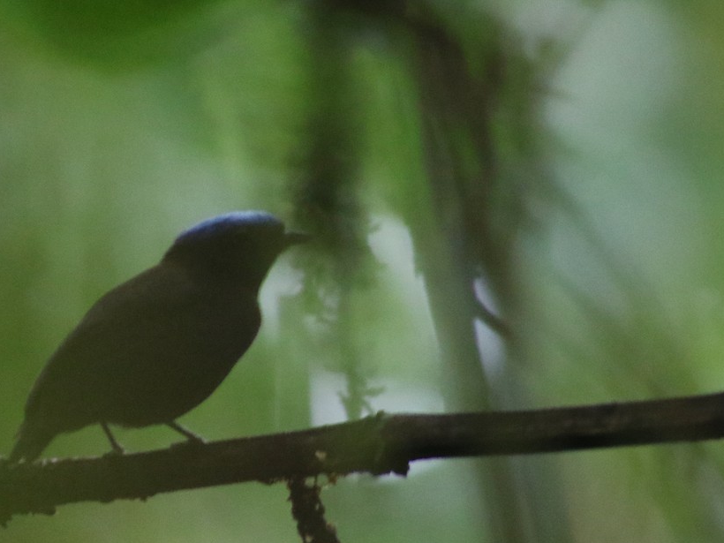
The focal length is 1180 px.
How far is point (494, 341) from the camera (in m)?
0.260
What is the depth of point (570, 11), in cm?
26.9
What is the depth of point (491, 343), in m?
0.260
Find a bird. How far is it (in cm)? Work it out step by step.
Position in the image: (159, 335)
Endpoints: (9, 458), (284, 226)
Apparent span = √((284 - 9)² + (458 - 226)²) = 360 px
True span ≈ 8.4 cm
Depth = focal length · true span / apparent span = 1180 · 8.4 / 360 = 27.5 cm
